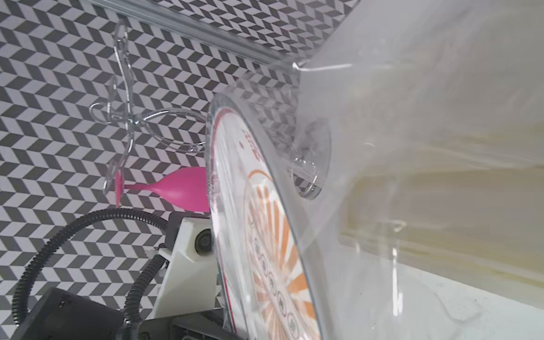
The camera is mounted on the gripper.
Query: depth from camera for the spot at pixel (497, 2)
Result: 0.285 metres.
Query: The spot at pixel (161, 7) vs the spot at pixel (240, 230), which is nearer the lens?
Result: The spot at pixel (240, 230).
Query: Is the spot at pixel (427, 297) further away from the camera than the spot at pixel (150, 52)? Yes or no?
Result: No.
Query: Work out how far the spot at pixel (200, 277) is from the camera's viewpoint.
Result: 0.292 metres.
